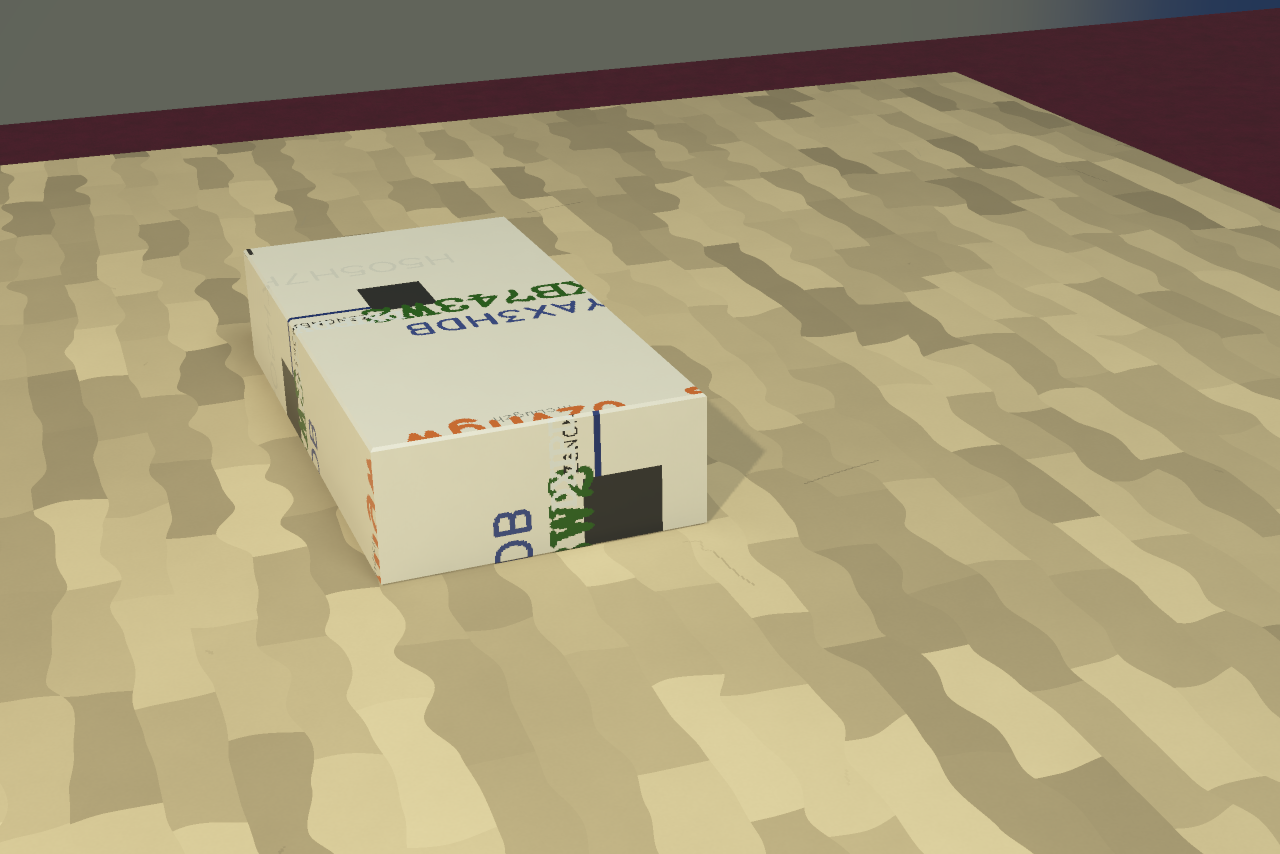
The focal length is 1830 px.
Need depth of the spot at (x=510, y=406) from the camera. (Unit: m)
0.461
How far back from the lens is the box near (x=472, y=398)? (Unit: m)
0.466
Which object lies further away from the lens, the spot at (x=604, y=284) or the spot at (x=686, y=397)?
spot at (x=604, y=284)
